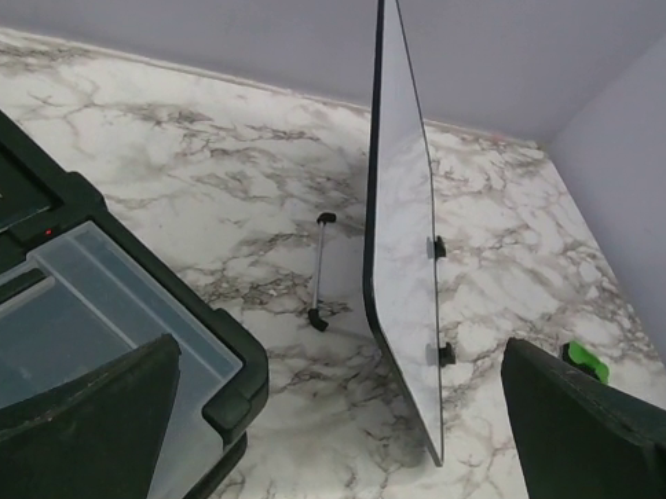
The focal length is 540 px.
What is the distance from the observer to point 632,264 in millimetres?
898

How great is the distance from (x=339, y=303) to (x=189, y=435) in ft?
1.17

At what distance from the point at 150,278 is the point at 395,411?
343 mm

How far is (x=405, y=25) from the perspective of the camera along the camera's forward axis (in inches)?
28.41

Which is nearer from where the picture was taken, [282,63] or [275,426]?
[275,426]

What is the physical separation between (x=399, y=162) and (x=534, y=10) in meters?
0.46

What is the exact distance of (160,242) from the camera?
523mm

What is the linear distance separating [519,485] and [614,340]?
344mm

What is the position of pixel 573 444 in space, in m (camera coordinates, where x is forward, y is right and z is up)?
(0.099, 0.046, -0.038)

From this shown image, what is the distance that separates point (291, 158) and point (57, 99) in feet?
0.83

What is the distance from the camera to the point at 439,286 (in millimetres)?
667

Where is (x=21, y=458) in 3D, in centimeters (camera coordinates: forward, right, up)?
(8.0, -4.6, -3.1)

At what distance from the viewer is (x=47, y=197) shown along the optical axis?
0.885 feet

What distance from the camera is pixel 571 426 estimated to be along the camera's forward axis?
0.10 metres

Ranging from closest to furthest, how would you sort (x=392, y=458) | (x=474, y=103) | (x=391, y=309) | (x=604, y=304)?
(x=391, y=309), (x=392, y=458), (x=604, y=304), (x=474, y=103)

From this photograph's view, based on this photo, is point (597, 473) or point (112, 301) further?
point (112, 301)

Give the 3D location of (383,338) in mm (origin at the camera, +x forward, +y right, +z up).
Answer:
(304, 29, -51)

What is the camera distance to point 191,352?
0.25 metres

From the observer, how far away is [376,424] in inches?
20.28

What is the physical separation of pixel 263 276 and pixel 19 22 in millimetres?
368

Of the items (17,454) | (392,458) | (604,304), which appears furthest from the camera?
(604,304)

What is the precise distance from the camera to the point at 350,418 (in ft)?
1.66

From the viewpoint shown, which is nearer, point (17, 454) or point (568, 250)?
point (17, 454)
